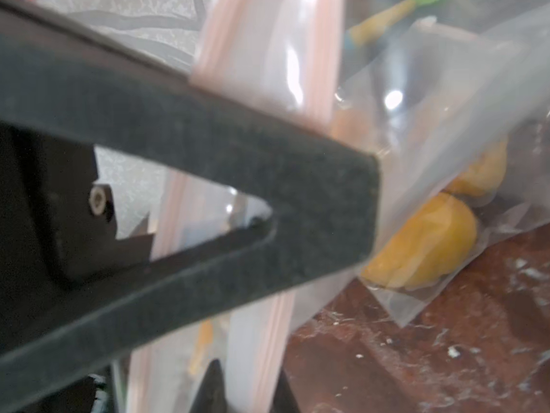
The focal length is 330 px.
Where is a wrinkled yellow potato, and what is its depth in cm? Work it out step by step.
Location: (424, 252)
Edge pixels: (389, 287), (468, 208)
Size in the image = √((468 − 389)² + (287 − 208)²) = 112 px
Actual size ≈ 7.4 cm
Depth = focal length × actual size ÷ size in the image = 330 × 7.4 ÷ 112 = 21.8 cm
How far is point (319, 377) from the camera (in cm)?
26.6
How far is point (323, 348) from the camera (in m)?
0.28
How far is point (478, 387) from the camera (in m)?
0.20
